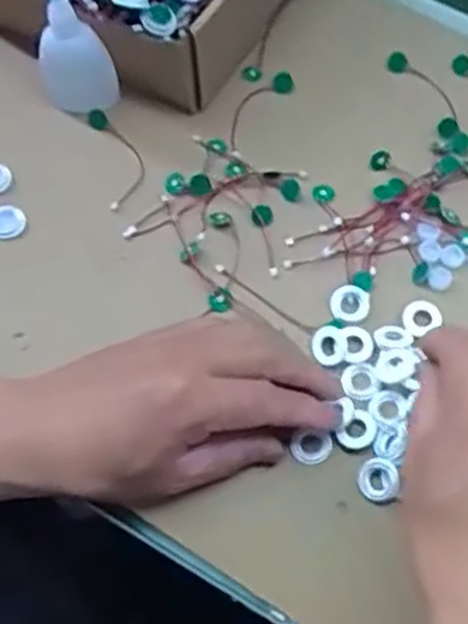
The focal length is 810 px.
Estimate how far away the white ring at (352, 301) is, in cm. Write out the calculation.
Opposite edges: (329, 304), (370, 304)
Actual size: about 2.5 cm
Apparent size = 370 - 329 = 41 px
Distance from the camera = focal length * actual size / apparent size = 810 * 2.5 / 41 = 49.4 cm
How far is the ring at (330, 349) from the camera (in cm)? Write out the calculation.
Opposite edges: (328, 324), (328, 367)
Actual size: about 2.5 cm
Apparent size = 367 - 324 = 43 px
Distance from the camera = focal length * actual size / apparent size = 810 * 2.5 / 43 = 47.1 cm
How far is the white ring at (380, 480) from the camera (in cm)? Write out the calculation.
Opposite edges: (378, 456), (378, 504)
Actual size: about 2.6 cm
Apparent size = 504 - 456 = 48 px
Distance from the camera = focal length * actual size / apparent size = 810 * 2.6 / 48 = 43.9 cm
